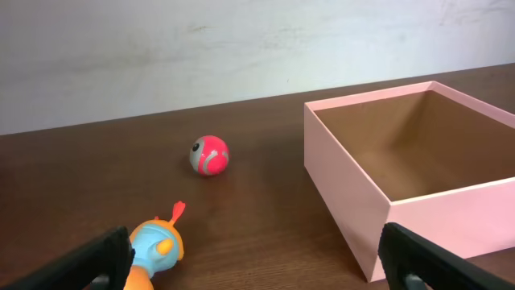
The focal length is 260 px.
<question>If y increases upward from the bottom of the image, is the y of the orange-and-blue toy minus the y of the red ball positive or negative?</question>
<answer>negative</answer>
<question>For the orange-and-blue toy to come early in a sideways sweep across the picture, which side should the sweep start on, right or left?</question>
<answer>left</answer>
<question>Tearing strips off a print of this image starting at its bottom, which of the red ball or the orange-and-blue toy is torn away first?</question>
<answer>the orange-and-blue toy</answer>
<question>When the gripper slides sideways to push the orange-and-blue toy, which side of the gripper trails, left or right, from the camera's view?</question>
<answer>right</answer>
